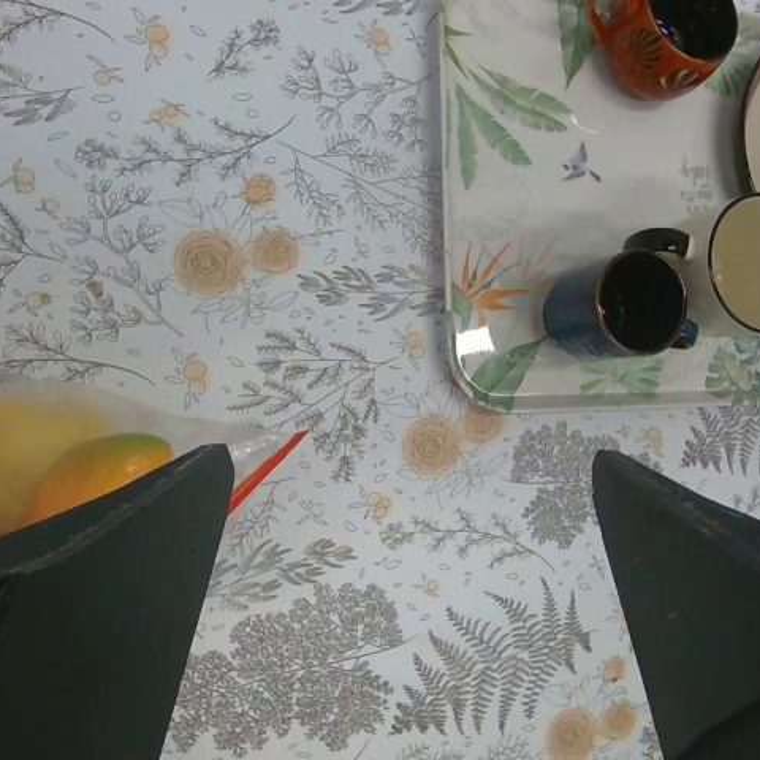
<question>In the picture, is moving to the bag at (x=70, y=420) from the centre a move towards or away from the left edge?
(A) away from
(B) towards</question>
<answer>B</answer>
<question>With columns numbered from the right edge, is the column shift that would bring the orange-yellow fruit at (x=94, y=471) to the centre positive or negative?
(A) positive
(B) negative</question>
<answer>B</answer>
